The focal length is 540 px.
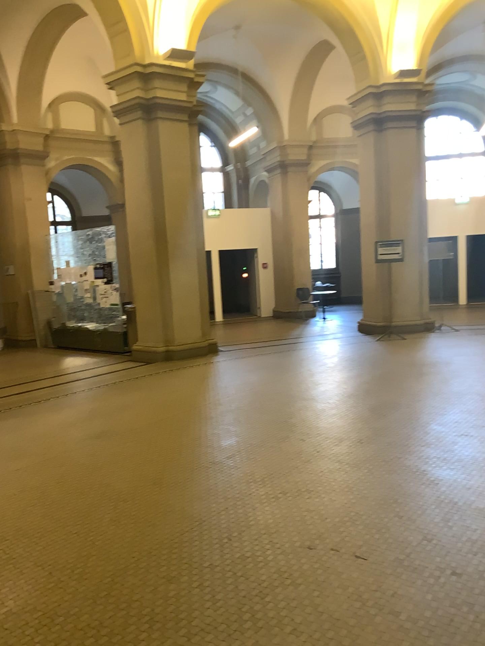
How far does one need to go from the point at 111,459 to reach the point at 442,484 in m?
2.49

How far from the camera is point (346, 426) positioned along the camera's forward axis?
4789 mm

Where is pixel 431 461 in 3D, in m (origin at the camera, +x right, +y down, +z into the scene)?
(1.39, 1.06, 3.90)

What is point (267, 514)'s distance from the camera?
3258 millimetres

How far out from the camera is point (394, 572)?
8.51ft

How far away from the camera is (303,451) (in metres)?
4.27

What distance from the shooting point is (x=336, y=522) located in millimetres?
3117

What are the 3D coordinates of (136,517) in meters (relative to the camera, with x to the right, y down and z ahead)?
(-0.65, 1.24, 3.30)

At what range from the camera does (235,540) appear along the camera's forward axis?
298 cm

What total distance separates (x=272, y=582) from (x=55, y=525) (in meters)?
1.46

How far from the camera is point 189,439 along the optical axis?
470 centimetres

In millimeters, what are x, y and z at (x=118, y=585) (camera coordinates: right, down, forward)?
(-599, 1318, 2619)

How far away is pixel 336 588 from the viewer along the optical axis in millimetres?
2506

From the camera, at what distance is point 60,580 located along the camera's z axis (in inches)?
106
